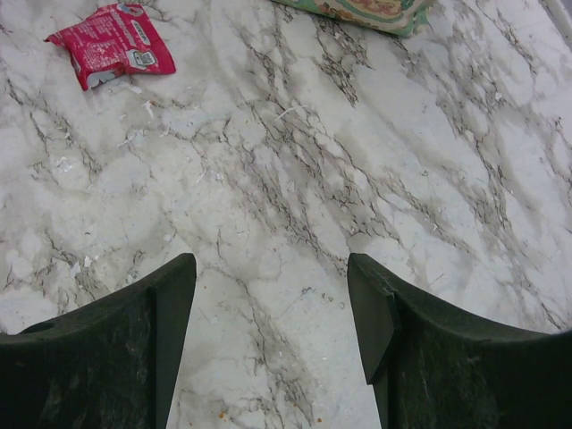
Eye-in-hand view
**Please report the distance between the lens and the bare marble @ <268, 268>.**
318 millimeters.

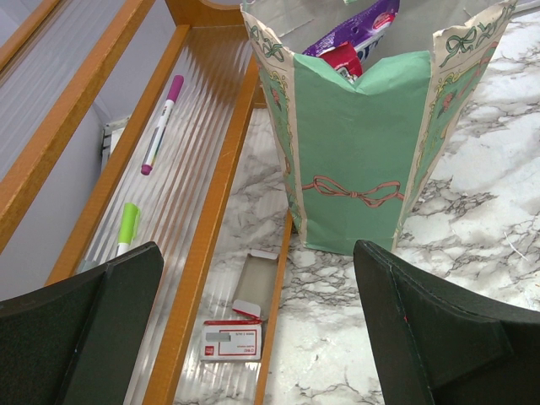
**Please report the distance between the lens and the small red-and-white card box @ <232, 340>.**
367 millimeters.

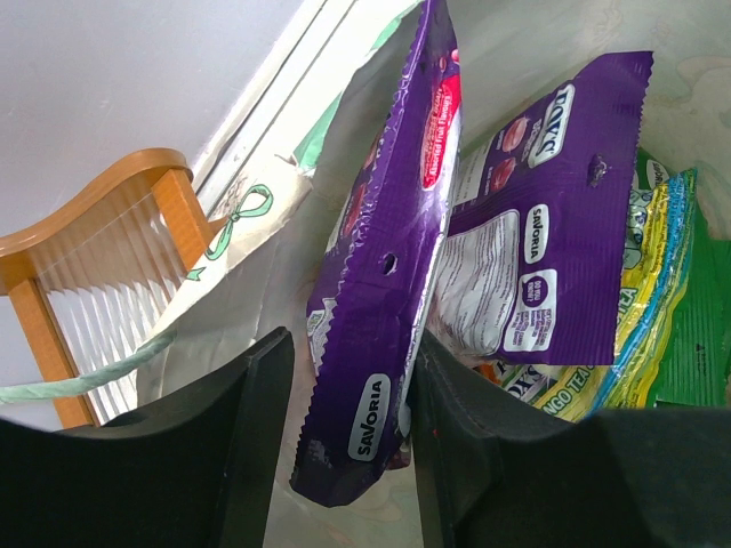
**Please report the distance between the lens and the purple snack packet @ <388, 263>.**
108 millimeters.

